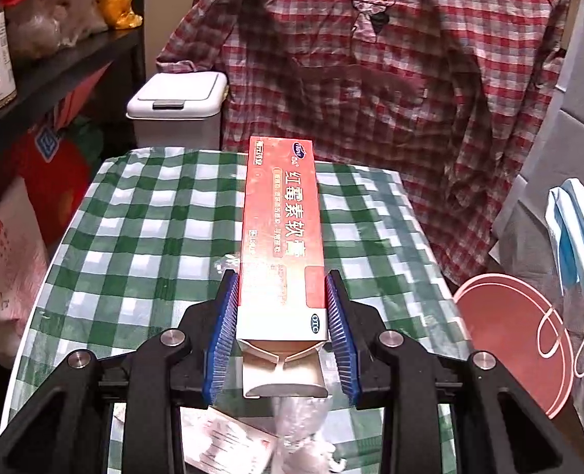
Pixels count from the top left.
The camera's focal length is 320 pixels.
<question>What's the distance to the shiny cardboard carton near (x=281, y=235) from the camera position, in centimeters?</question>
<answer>Approx. 13.0 centimeters</answer>
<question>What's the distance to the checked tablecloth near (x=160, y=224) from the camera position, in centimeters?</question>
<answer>Approx. 36.0 centimeters</answer>
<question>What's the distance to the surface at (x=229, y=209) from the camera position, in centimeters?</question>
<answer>Approx. 39.8 centimeters</answer>
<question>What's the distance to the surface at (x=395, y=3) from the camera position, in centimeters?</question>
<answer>Approx. 48.3 centimeters</answer>
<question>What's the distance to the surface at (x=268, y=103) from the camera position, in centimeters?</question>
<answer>Approx. 76.2 centimeters</answer>
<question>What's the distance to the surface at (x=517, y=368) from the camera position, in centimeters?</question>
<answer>Approx. 41.5 centimeters</answer>
